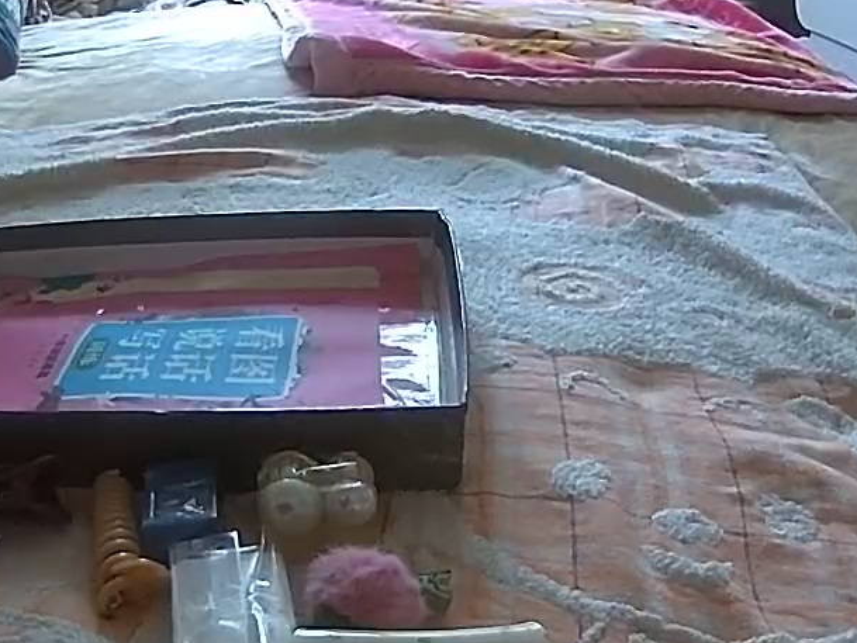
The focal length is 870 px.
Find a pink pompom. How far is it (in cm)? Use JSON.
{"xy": [356, 588], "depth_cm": 26.4}
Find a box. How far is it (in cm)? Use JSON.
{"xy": [59, 353], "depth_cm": 45.7}
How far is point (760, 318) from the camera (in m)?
0.443
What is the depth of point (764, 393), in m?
0.392
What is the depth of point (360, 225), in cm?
52.2
